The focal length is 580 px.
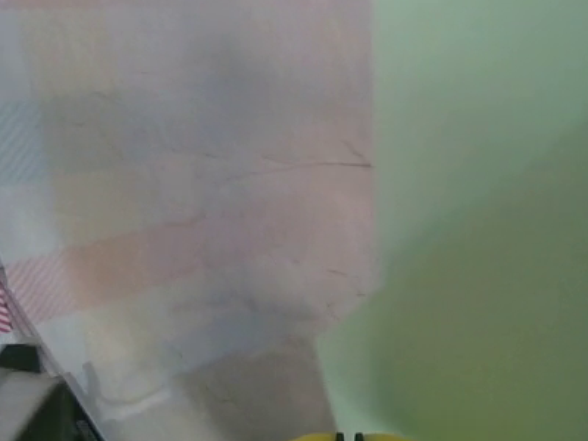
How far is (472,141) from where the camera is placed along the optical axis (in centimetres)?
9.1

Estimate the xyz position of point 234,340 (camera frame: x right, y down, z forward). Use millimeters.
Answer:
(-19, 38, 186)

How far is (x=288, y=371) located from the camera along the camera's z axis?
0.527 feet

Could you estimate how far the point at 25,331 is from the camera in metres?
0.59

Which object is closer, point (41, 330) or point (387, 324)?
point (387, 324)

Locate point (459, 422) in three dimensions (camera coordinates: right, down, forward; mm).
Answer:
(32, 39, 107)

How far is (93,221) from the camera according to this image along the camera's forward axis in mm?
284

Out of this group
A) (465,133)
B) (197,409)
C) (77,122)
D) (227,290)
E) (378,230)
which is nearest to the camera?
(465,133)

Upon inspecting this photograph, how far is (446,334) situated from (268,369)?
7.8cm

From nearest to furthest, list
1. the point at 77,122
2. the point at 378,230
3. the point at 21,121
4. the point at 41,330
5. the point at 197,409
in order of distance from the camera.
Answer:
the point at 378,230, the point at 197,409, the point at 77,122, the point at 21,121, the point at 41,330

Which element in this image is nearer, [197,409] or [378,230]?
[378,230]

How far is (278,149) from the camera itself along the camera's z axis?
13.7 cm

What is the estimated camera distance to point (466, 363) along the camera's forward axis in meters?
0.10

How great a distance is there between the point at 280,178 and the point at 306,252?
0.061 feet

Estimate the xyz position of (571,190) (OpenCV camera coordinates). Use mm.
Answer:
(39, -4, 79)

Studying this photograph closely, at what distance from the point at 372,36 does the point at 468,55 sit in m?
0.02

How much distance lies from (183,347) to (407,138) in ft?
0.51

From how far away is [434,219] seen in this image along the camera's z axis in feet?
0.33

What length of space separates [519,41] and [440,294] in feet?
0.15

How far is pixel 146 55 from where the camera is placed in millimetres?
186

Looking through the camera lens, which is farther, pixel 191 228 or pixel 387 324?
pixel 191 228

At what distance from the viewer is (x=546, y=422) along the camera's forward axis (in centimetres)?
9.0

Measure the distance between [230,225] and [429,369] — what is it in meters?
0.08
